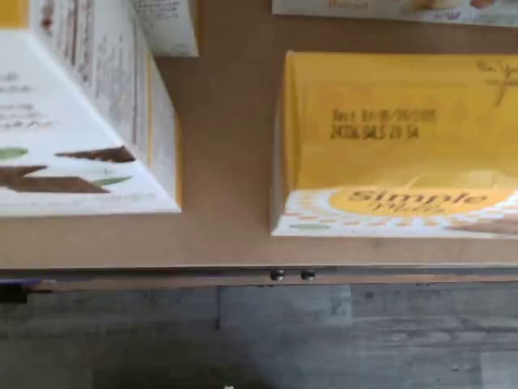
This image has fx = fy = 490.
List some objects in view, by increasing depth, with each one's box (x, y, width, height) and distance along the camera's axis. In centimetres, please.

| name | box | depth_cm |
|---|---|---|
| white food box | [0, 0, 180, 216] | 13.0 |
| yellow cracker box | [272, 53, 246, 184] | 14.7 |
| white food box | [131, 0, 68, 57] | 26.3 |

